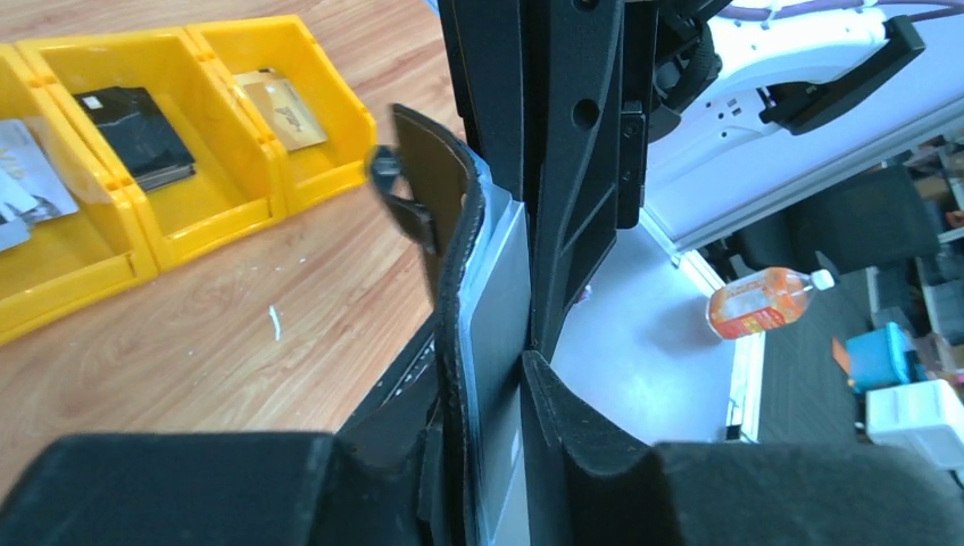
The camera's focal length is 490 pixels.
Input: how far is the orange bottle from the camera along each axis (x right, y down, z forward)? give three numbers in inches.
Output: (18.1, 1.6, 32.7)
